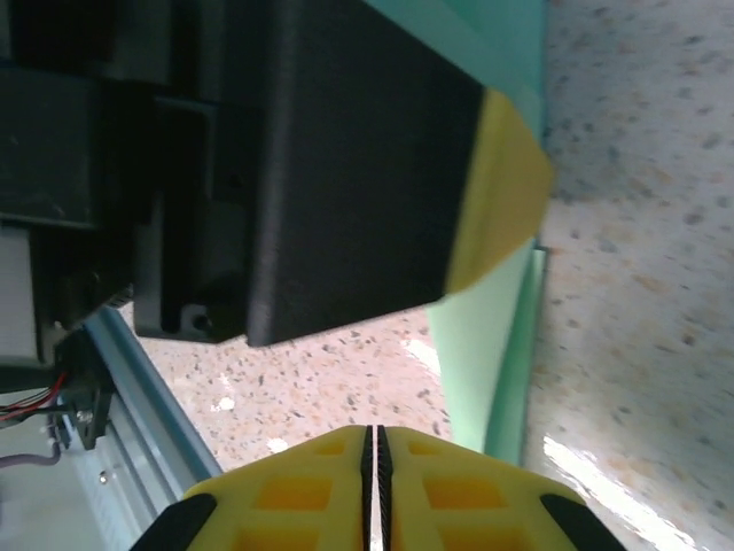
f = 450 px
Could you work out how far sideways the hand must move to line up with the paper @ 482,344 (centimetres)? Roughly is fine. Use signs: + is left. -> -3
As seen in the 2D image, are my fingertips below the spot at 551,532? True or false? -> false
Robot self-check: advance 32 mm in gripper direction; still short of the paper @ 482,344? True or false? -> true
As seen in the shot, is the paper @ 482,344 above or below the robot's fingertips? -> above
